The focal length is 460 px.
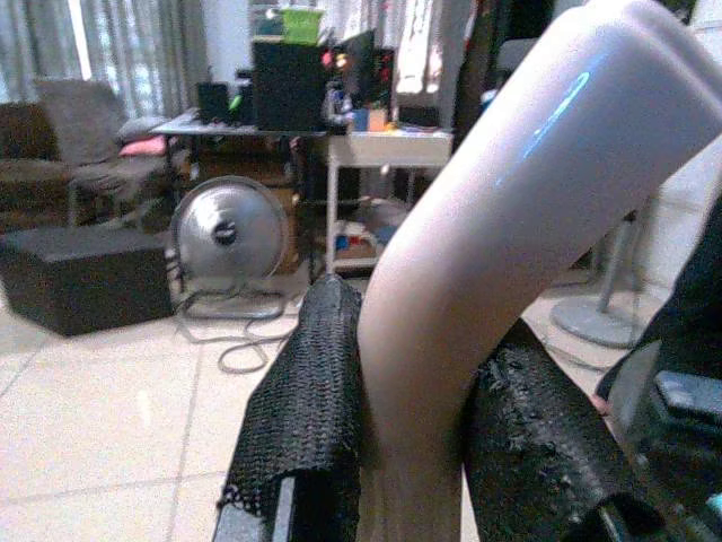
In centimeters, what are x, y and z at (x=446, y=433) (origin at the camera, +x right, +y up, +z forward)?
(1.3, -2.6, 7.2)

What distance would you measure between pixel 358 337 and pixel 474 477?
0.026 meters

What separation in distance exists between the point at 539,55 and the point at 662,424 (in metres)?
0.824

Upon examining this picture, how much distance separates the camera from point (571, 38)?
0.204ft

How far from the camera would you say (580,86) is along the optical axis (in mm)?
60

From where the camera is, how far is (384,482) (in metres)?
0.075

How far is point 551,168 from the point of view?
0.199ft

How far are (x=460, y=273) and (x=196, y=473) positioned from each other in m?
1.127

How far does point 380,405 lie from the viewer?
0.069 m

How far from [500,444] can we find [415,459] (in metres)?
0.018

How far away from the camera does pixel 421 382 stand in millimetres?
67

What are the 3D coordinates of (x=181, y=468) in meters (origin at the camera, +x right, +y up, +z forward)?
(-0.406, -0.454, 1.028)

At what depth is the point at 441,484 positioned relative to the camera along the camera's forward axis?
7.7 centimetres

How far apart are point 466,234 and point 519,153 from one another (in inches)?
0.51

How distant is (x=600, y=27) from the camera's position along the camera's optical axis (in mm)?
60

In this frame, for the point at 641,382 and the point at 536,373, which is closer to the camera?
the point at 536,373

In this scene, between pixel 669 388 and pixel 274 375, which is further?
pixel 669 388

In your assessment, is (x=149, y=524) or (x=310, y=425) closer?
(x=310, y=425)

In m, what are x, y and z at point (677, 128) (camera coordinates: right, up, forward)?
(0.043, 0.019, 0.062)

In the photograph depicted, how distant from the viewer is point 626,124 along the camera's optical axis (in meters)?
0.060
